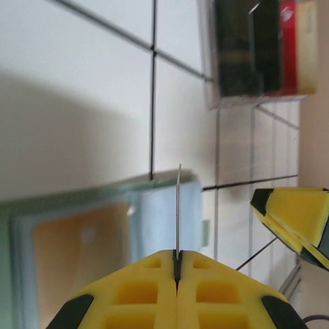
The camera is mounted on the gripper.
Does the tan card at [73, 254] fall at a range of less than 7 centimeters from the camera? Write 1 for yes and 0 for no.
0
Which of point [273, 263] and point [113, 175] is at the front, depth-wise? Tell me briefly.
The nearer one is point [113, 175].
From where this photo was taken, how far away is point [273, 81]? Tell me briefly.
About 23.3 centimeters.
What distance is point [41, 10] from the camera at? Tell me briefly.
12.3 centimeters, roughly.
How far does the camera sit from point [135, 108]? Tell me briefly.
Looks like 17.3 centimeters.
What's the camera depth reading for point [321, 111]? Tell me briefly.
Looks like 59.9 centimeters.
distance from camera to point [88, 167]? Tell me briefly.
I'd estimate 14.5 centimeters.
How far from point [273, 81] is the tan card at [73, 254]? Tell me briefly.
I get 20.8 centimeters.
